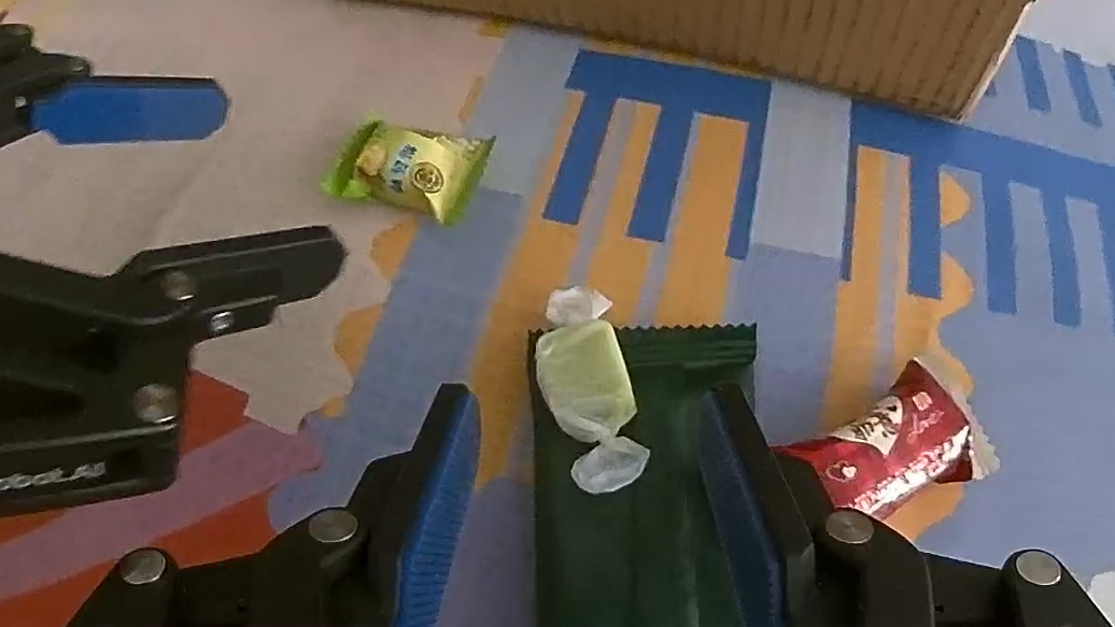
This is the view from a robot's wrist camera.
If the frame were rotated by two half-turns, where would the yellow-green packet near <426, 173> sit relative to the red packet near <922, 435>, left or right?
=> left
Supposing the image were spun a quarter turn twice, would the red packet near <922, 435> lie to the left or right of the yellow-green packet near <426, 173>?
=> left
